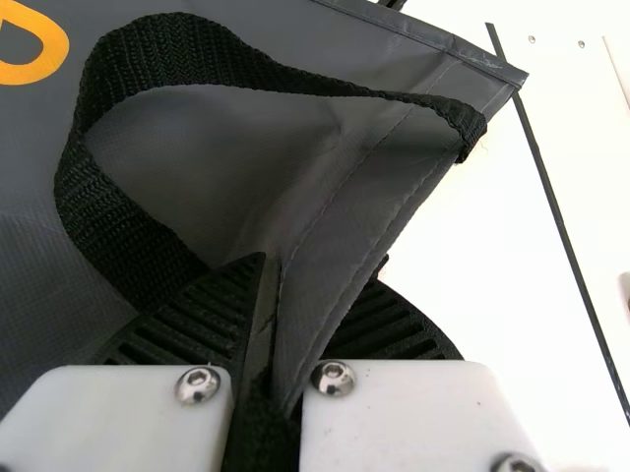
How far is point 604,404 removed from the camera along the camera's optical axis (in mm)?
459

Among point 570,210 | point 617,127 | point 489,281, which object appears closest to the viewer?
point 489,281

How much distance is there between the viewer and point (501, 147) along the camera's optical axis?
1.573 feet

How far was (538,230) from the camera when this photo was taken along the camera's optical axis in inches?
18.72

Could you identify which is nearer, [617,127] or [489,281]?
[489,281]

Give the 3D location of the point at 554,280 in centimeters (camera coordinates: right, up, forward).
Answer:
(29.5, -6.3, 46.8)

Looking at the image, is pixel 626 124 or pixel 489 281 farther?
pixel 626 124

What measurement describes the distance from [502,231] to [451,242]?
0.083 metres

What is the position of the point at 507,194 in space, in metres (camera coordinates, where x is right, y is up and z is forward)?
(0.234, 0.043, 0.465)

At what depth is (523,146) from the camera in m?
0.499

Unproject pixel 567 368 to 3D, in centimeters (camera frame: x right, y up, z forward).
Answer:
(29.5, -16.2, 44.4)

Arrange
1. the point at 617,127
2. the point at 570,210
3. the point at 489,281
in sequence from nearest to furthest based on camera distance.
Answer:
1. the point at 489,281
2. the point at 570,210
3. the point at 617,127

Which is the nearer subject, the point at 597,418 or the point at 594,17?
the point at 597,418

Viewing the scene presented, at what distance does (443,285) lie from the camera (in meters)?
0.391

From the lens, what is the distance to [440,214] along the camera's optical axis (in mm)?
411

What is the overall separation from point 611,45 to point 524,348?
59.7 centimetres

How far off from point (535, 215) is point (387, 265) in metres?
0.241

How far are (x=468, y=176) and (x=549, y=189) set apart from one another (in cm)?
14.7

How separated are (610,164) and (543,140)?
0.156 meters

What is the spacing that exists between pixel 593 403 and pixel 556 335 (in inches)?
3.65

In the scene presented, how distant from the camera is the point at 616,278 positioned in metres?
0.526

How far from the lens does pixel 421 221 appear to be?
0.397 metres

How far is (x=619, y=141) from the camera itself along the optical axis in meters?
0.613
